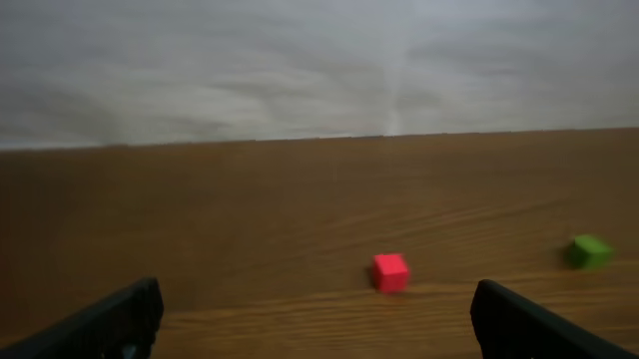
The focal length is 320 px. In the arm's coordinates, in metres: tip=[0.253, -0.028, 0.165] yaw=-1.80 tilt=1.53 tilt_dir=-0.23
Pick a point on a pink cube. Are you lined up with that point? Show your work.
Pink cube: at (389, 271)
Spot straight below the gripper: below the picture
Offset right in the picture ≈ 0.069 m
Offset up in the picture ≈ 0.165 m
Picture right, in the arm's axes = (cos(yaw), sin(yaw)) = (cos(-1.80), sin(-1.80)) = (-0.227, -0.974)
Picture up, in the arm's axes = (-sin(yaw), cos(yaw)) = (0.974, -0.227)
Move = offset right × picture right + offset up × picture up = 0.069 × (-0.227, -0.974) + 0.165 × (0.974, -0.227) = (0.145, -0.105) m
Goal = tip + move = (0.253, -0.028) + (0.145, -0.105) = (0.398, -0.133) m
Length of the move = √(0.145² + (-0.105)²) = 0.179 m
Lined up (within 0.02 m)? 0.179 ≥ 0.02, so no
